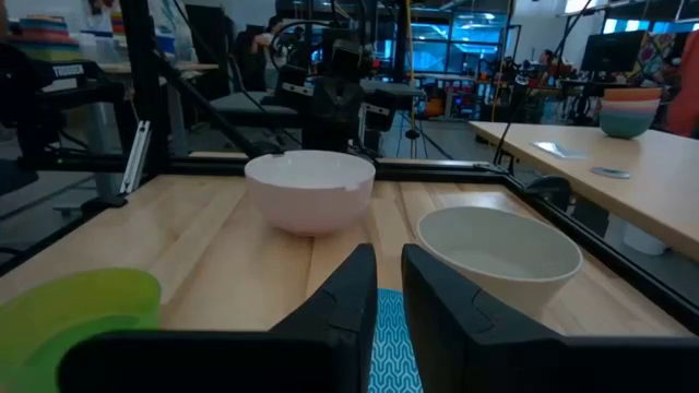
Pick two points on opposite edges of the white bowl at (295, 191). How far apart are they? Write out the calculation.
Actual size ≈ 16.1 cm
Opposite edges: (249, 193), (370, 193)
Size in pixels = 370 - 249 = 121 px
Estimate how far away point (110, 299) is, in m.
0.327
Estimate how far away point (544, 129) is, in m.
1.280
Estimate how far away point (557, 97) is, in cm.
423.3
